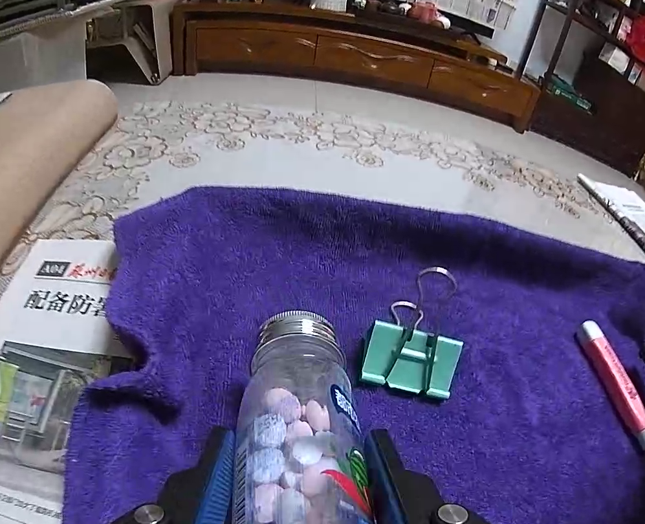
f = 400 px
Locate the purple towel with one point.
(279, 251)

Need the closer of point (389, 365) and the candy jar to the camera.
the candy jar

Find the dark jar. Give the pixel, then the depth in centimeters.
I don't see the dark jar anywhere in the frame.

